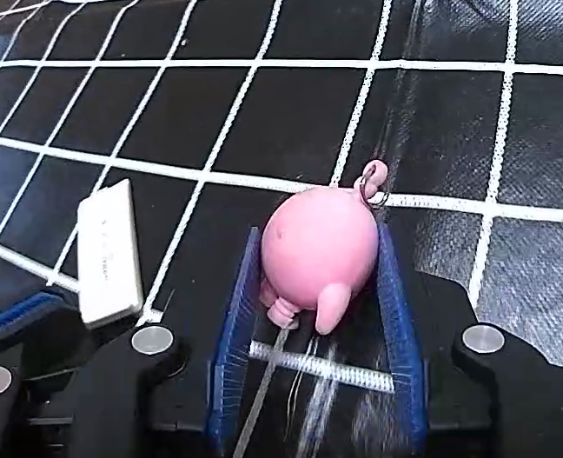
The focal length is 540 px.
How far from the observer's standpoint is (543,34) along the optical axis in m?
0.15

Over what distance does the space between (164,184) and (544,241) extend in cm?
12.8

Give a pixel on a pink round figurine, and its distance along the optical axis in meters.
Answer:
(319, 253), 0.117 meters

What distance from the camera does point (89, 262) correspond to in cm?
18.3

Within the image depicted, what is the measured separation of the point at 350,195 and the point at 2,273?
15.7cm

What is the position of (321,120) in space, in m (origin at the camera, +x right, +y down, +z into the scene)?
(0.013, -0.036, 0.175)

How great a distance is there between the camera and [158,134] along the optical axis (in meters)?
0.20

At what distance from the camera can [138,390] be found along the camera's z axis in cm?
7.5

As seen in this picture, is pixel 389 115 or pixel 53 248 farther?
pixel 53 248

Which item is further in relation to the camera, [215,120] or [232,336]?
[215,120]

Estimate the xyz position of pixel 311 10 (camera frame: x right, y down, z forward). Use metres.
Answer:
(0.012, -0.088, 0.202)

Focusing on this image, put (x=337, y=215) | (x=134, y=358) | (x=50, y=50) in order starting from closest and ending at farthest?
1. (x=134, y=358)
2. (x=337, y=215)
3. (x=50, y=50)

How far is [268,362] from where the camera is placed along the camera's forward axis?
14.4cm

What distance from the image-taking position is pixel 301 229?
0.12 meters

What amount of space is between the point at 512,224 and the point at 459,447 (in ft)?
0.26

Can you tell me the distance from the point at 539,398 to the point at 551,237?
7.2cm

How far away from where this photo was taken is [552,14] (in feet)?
0.51

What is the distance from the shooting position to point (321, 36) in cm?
19.4
